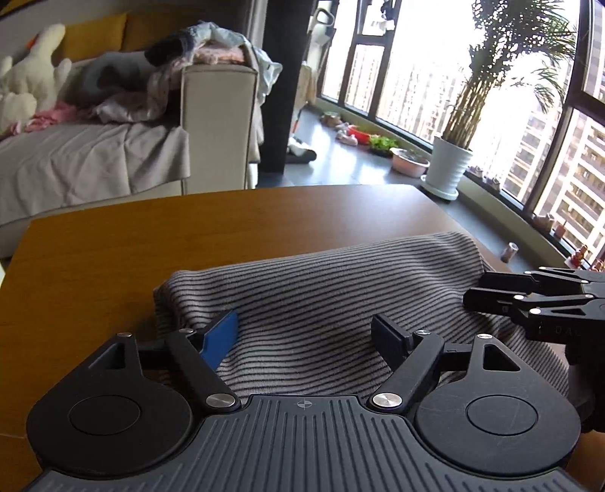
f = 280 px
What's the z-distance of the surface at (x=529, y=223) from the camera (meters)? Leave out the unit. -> 1.461
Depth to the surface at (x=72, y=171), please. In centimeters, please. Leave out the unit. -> 63.3
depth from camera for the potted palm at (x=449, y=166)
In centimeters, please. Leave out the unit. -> 167.4
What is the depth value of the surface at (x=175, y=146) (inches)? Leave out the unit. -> 29.9
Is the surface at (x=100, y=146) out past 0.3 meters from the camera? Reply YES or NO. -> YES
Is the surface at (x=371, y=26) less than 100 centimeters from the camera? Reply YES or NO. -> NO
